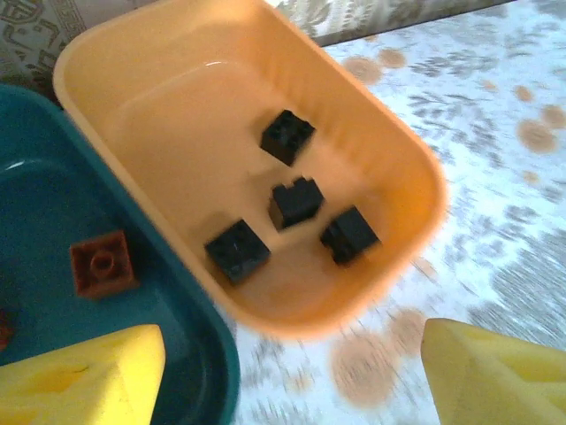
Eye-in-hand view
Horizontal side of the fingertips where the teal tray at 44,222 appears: left
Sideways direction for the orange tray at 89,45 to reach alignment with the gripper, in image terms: right.
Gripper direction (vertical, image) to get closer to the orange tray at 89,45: up.
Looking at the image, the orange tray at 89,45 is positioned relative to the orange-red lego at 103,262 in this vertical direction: up.
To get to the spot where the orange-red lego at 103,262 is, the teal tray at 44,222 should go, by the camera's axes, 53 millimetres right, 23 millimetres down and 24 millimetres back.
